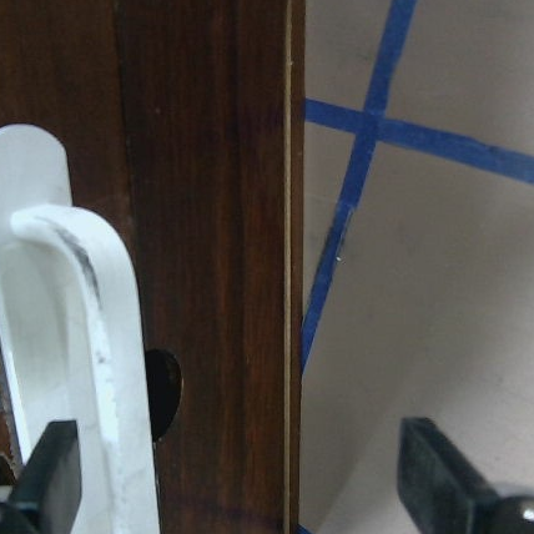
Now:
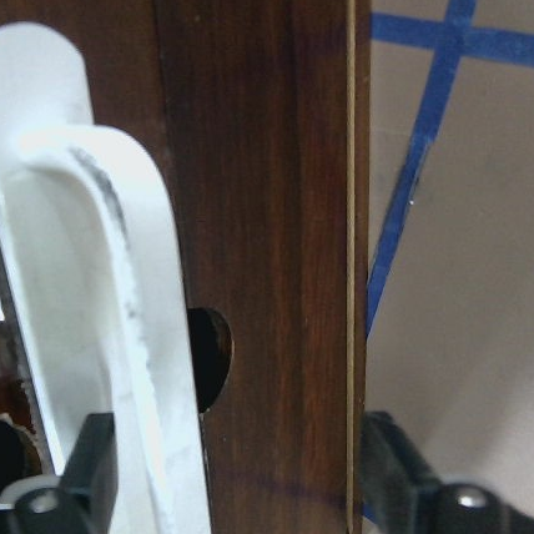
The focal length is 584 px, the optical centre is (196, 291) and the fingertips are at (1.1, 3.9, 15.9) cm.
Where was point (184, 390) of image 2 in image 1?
[141, 421]
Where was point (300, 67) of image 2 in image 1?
[243, 145]
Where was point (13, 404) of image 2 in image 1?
out of view
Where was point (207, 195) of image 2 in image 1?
[163, 254]
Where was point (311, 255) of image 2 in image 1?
[252, 302]
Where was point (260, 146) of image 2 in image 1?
[208, 212]
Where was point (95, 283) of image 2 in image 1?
[69, 331]
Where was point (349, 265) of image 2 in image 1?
[286, 310]
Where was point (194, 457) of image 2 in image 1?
[148, 479]
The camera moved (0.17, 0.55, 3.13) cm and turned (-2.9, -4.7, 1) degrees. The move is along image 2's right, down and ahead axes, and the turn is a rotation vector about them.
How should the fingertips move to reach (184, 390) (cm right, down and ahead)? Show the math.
In image 1: (141, 421)
Lens distortion: small
Corrected for the turn = (141, 421) rotated by (2.9, 4.7, -1) degrees = (191, 390)
Shift in x = 191 - 184 = 7 px, too small to triangulate
Estimated depth ≈ 13.3 cm
Right of the camera = (x - centre x) × depth / focal length = (184 - 196) × 13.3 / 584 = -0.3 cm
Down from the camera = (y - centre y) × depth / focal length = (390 - 291) × 13.3 / 584 = 2.3 cm
From the fingertips = (right, down, depth) - fingertips = (-0.3, 2.3, 13.3) - (1.1, 3.9, 15.9) = (-1.4, -1.6, -2.6) cm
Between the fingers? no
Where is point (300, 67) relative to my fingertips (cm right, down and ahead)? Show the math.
In image 1: (243, 145)
Lens distortion: small
Corrected for the turn = (243, 145) rotated by (2.9, 4.7, -1) degrees = (290, 110)
Shift in y = 110 - 67 = 43 px
Pixels from centre = 110 - 291 = -181 px
Depth = (focal length × move down - pixels from centre × move ahead) / shift = (584 × 0.55 - (-181) × 3.13) / 43 = (321.2 - (-566.53)) / 43 = 887.73 / 43 = 20.6 cm
Right of the camera = (x - centre x) × depth / focal length = (300 - 196) × 20.6 / 584 = 3.7 cm
Down from the camera = (y - centre y) × depth / focal length = (67 - 291) × 20.6 / 584 = -7.9 cm
From the fingertips = (right, down, depth) - fingertips = (3.7, -7.9, 20.6) - (1.1, 3.9, 15.9) = (2.6, -11.8, 4.7) cm
Between the fingers? no
